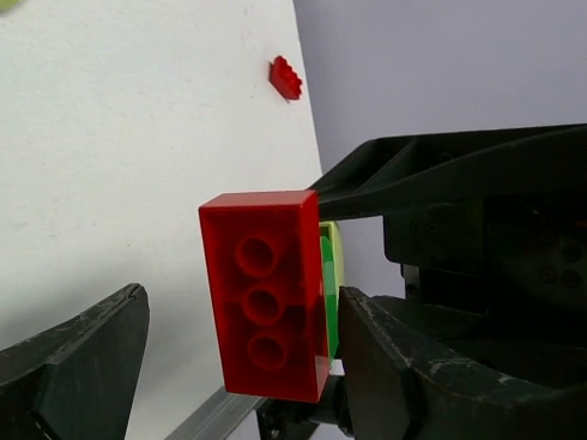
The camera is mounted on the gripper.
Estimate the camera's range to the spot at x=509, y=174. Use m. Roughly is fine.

Roughly 0.17m.

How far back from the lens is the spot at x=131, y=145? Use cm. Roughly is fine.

Roughly 40cm.

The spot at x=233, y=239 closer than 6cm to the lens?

No.

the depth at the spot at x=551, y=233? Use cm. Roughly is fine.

Roughly 18cm.

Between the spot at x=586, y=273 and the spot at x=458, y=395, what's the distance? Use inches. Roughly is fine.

Roughly 6in.

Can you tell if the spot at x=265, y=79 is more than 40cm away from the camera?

Yes.

